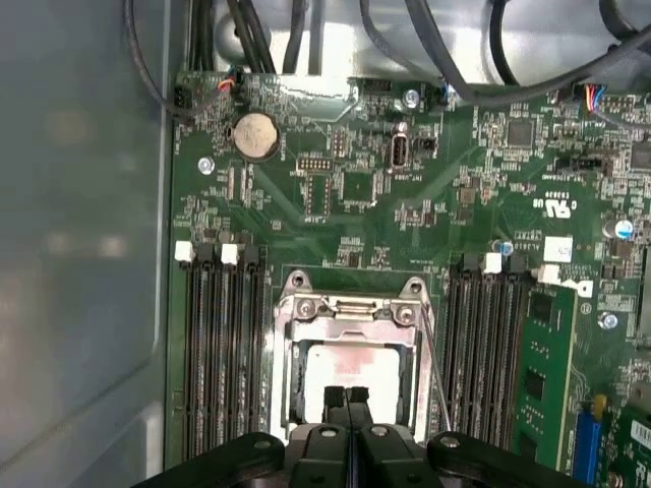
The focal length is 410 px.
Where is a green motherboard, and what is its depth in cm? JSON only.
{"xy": [367, 185], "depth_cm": 19.0}
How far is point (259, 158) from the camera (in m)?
0.185
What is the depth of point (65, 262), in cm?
12.2
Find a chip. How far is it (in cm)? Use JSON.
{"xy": [521, 129], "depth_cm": 18.7}
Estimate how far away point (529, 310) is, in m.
0.181
